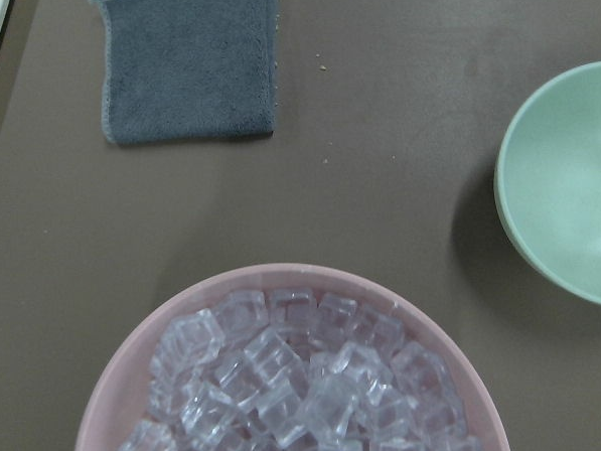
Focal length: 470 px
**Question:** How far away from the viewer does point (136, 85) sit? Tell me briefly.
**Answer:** About 33.7 centimeters.

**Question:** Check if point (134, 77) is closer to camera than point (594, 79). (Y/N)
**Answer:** N

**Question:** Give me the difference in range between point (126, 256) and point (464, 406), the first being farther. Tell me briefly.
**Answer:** About 9.8 centimeters further away.

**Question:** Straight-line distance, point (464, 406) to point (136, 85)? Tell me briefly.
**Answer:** Looks like 29.7 centimeters.

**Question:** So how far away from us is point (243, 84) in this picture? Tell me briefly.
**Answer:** Close to 32.5 centimeters.

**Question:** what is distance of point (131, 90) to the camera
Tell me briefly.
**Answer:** Maybe 33.6 centimeters.

